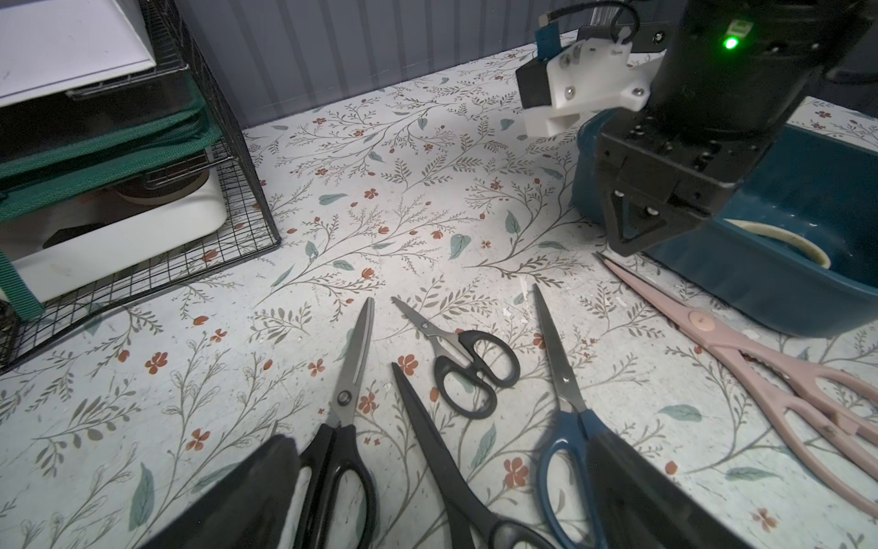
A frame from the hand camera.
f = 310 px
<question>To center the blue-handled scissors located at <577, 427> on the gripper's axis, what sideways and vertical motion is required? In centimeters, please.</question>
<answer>8.7 cm right; 7.9 cm down</answer>
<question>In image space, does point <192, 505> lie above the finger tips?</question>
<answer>No</answer>
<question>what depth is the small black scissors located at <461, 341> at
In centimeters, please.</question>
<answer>Around 23.6 cm</answer>
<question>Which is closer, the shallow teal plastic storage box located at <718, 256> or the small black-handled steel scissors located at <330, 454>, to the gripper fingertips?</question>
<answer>The small black-handled steel scissors</answer>
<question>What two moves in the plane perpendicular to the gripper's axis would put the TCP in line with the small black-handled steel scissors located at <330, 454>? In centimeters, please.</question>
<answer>6.7 cm left; 9.2 cm down</answer>
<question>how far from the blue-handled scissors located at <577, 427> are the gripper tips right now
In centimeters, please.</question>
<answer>Around 13.6 cm</answer>
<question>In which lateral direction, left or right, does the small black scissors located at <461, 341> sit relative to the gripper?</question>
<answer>Right</answer>
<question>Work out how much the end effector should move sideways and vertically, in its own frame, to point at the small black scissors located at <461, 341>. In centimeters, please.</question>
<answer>1.8 cm right; 6.2 cm down</answer>
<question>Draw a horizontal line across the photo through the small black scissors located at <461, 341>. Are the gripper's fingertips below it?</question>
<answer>Yes</answer>
